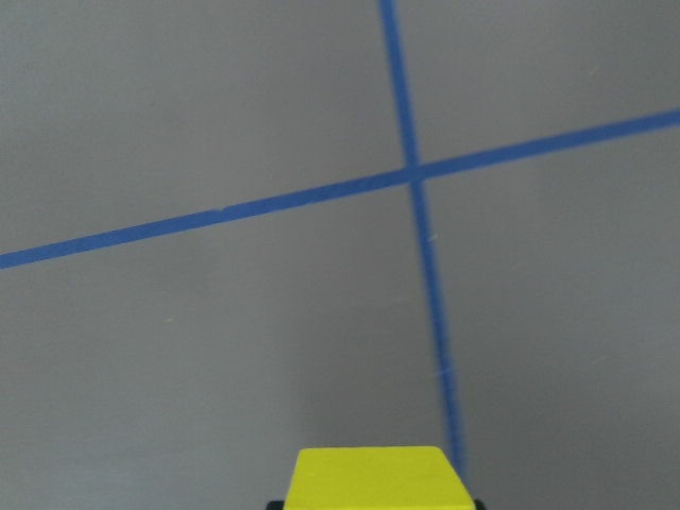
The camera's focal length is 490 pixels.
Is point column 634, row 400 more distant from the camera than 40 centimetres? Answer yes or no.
no
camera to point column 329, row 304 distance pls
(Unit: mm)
335 millimetres
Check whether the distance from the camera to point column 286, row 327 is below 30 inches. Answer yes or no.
yes
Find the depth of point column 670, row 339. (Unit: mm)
326 millimetres
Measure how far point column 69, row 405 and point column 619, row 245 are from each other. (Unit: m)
0.396 metres
